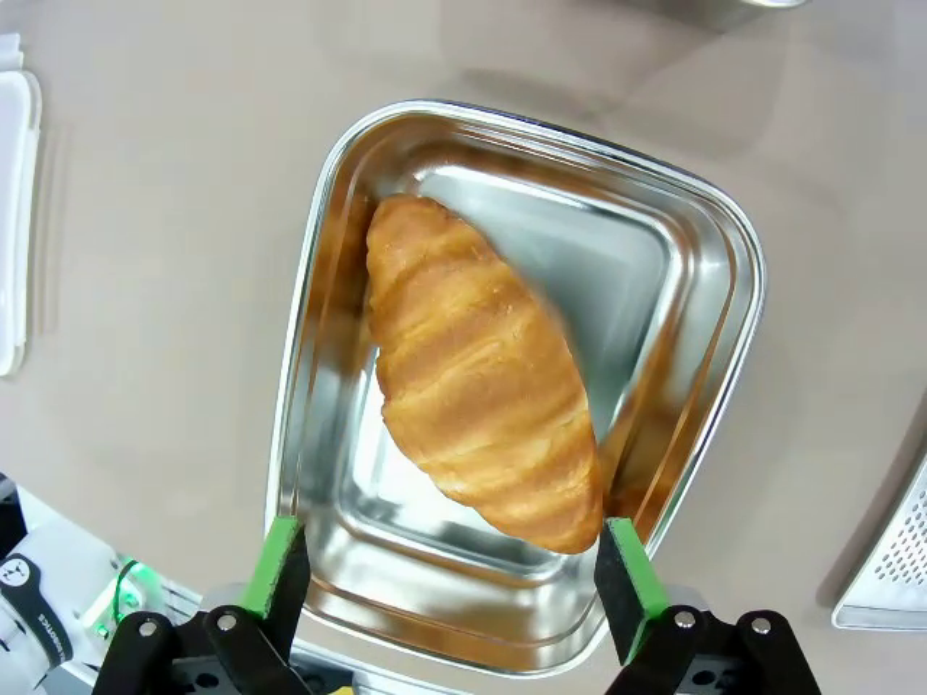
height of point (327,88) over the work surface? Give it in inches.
0.0 in.
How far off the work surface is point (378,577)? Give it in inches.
1.2 in.
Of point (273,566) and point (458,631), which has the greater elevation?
Point (273,566).
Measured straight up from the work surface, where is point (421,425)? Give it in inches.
1.7 in.
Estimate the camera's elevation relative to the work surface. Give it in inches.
7.5 in.
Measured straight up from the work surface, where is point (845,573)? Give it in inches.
0.0 in.
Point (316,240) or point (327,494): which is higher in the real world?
Point (316,240).
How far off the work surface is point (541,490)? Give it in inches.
1.6 in.
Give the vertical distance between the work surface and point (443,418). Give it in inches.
1.8 in.
